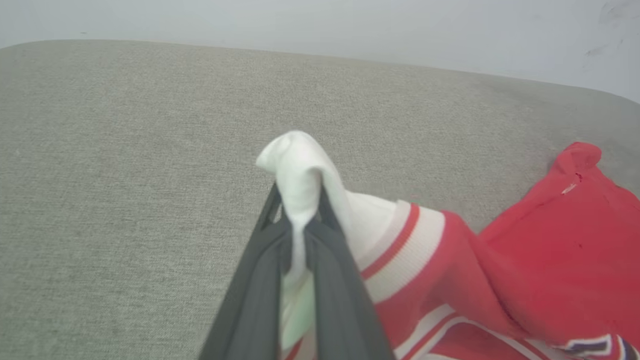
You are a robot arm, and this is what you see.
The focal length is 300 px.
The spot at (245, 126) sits 27.9cm from the camera.
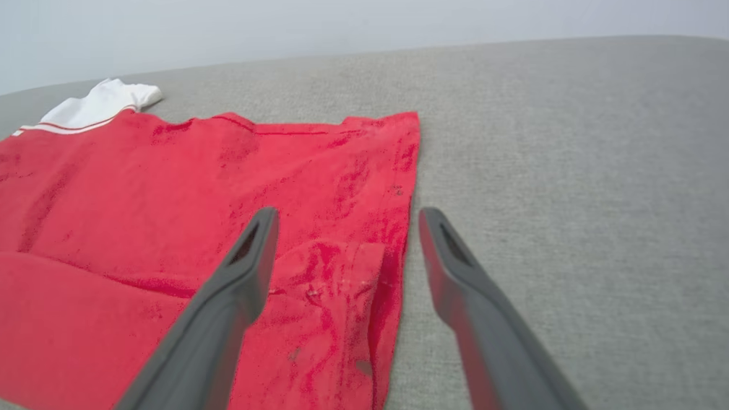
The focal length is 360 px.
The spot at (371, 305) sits 16.4cm from the camera.
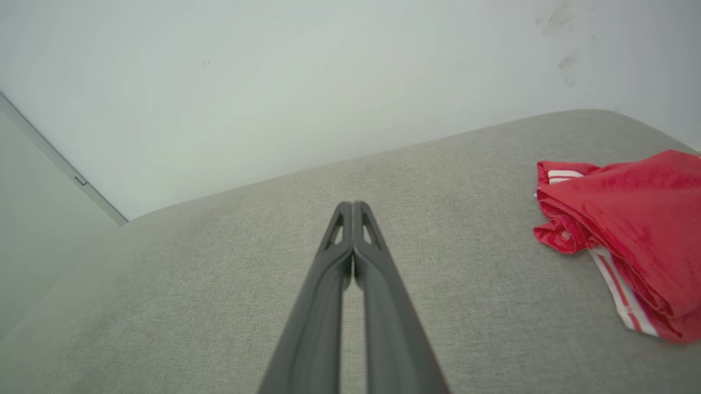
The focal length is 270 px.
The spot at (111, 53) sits 63.6cm from the camera.
